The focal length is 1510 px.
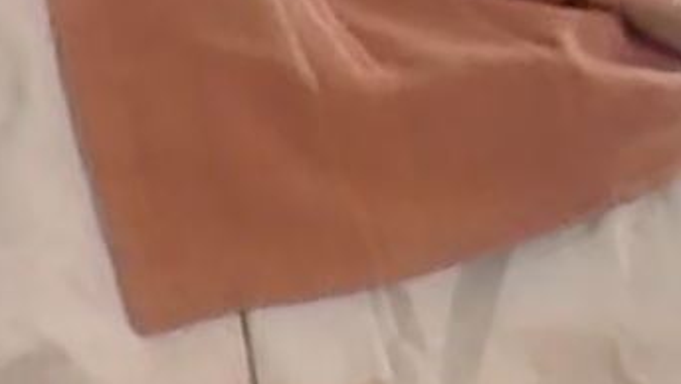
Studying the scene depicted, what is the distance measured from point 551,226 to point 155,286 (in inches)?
10.52

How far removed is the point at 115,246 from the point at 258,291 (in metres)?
0.09

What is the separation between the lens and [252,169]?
919mm

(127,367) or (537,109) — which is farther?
(537,109)

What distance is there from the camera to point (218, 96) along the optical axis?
2.992 feet

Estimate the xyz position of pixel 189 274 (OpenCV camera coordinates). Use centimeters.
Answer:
(-9.0, 4.9, 90.1)

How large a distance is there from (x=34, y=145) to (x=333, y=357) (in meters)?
0.22

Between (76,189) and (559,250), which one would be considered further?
(559,250)

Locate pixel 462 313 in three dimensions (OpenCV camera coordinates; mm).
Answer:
(77, 78, 973)

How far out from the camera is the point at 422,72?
3.205 feet

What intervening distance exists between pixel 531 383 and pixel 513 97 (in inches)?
7.27

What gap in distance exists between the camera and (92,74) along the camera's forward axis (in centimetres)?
90.1

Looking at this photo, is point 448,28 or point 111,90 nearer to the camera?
point 111,90

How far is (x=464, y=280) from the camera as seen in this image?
3.204 feet

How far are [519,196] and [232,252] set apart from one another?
0.659ft

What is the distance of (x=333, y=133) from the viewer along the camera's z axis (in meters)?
0.94

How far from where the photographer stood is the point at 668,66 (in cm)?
105.5

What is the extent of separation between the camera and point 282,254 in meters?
0.93

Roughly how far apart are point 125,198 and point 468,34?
26.0cm

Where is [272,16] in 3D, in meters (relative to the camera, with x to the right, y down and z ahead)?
(-0.043, -0.110, 0.950)

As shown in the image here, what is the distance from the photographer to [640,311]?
0.99 meters
